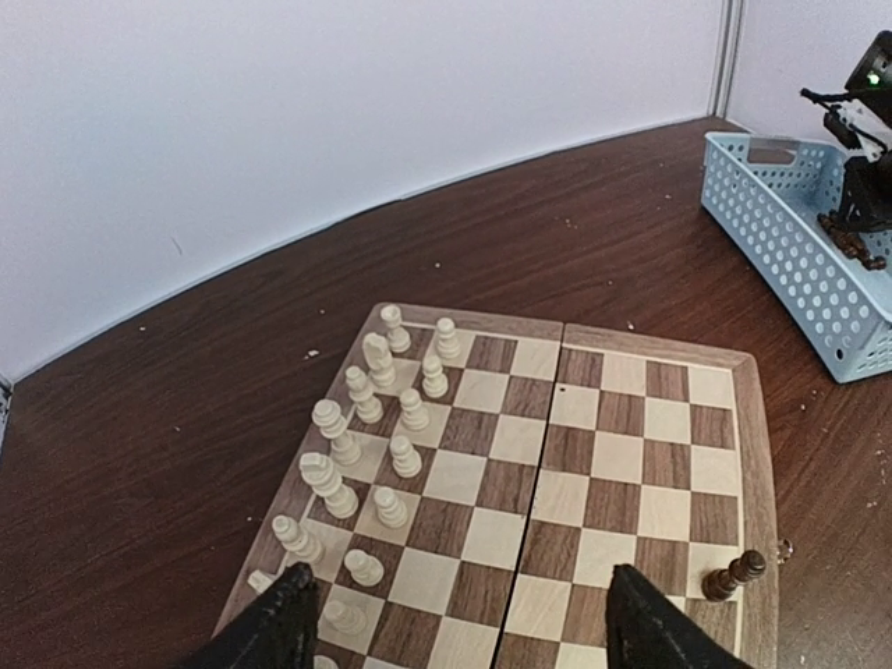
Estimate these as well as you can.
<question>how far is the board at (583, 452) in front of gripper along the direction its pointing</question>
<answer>5.8in forward.</answer>
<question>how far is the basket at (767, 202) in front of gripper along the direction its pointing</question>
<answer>12.0in forward.</answer>
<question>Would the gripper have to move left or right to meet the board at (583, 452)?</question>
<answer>Right, no doubt.</answer>
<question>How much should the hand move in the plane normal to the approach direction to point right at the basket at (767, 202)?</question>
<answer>The gripper should go 10.6in right and 2.5in up.</answer>
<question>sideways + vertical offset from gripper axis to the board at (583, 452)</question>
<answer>Shift 2.7in right and 2.9in down.</answer>
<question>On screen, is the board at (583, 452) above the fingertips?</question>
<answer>Yes.</answer>
